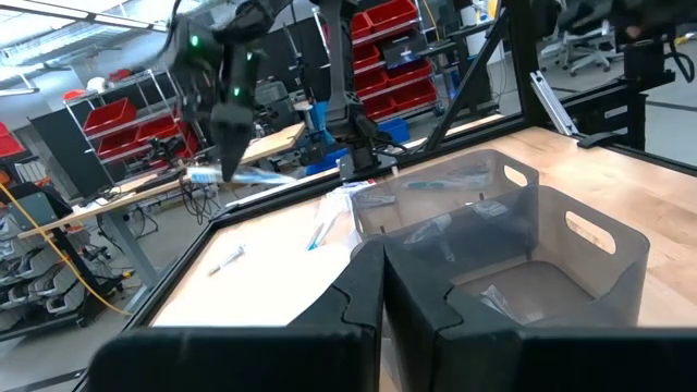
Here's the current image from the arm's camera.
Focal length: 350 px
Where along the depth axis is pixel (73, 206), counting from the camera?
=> Approx. 237 cm
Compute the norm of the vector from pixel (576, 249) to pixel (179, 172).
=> Approx. 233 cm
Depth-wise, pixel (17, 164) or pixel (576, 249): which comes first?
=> Pixel (576, 249)
